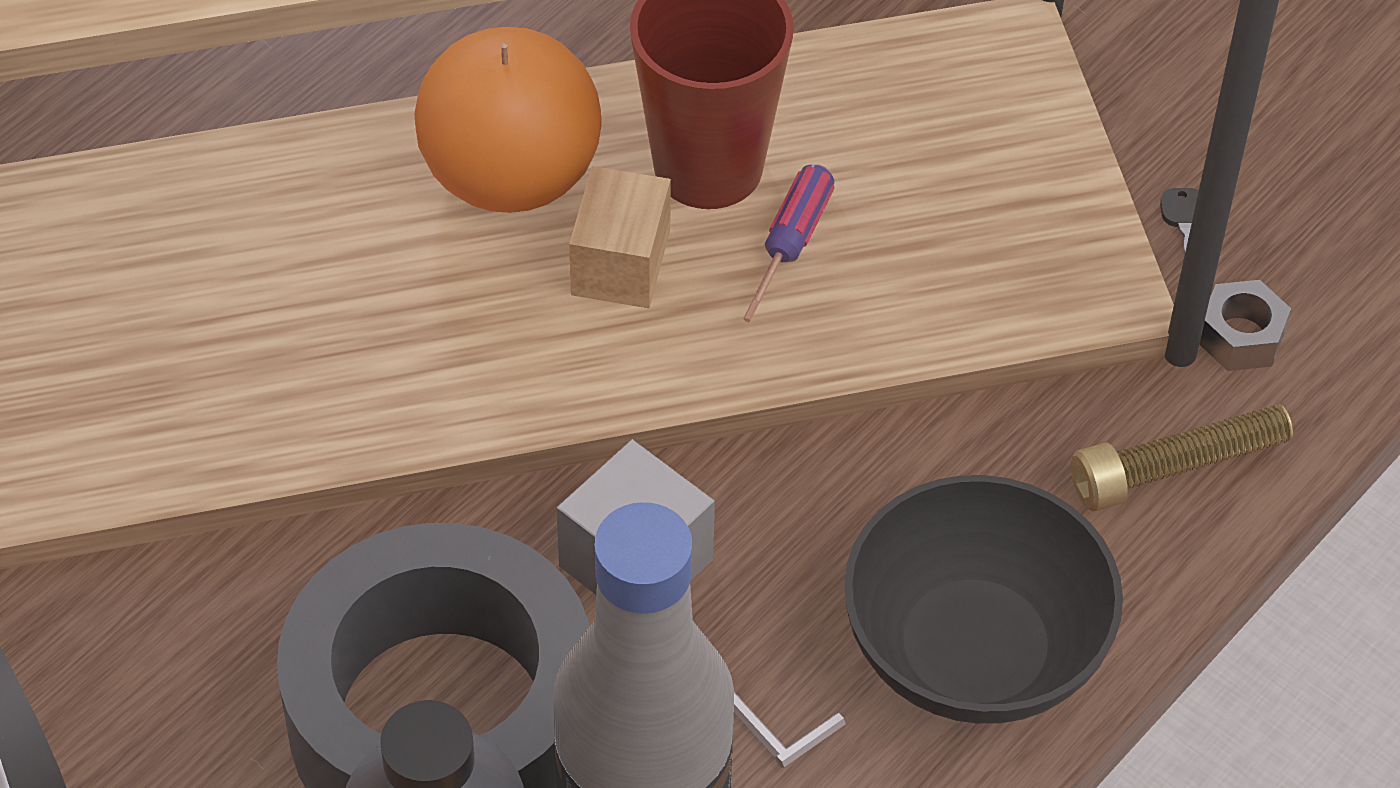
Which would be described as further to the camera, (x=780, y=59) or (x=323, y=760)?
(x=780, y=59)

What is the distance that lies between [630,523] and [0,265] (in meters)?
0.43

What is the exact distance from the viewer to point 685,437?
130.1 centimetres

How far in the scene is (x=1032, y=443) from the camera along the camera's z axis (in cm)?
130.7

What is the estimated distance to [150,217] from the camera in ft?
4.43

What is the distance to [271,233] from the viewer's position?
134.6 cm

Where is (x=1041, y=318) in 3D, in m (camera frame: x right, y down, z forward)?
(0.139, -0.031, 1.326)

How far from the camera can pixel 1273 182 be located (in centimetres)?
138.7

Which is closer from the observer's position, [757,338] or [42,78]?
[757,338]

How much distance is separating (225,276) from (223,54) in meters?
0.13

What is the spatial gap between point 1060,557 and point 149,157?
1.378 feet

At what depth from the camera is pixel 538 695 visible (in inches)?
46.50

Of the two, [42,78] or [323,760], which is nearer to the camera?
[323,760]

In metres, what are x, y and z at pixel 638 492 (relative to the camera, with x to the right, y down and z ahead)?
(-0.023, 0.037, 1.240)

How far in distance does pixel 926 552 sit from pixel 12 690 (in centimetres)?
40.3

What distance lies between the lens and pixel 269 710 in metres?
1.23

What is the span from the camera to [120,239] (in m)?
1.34
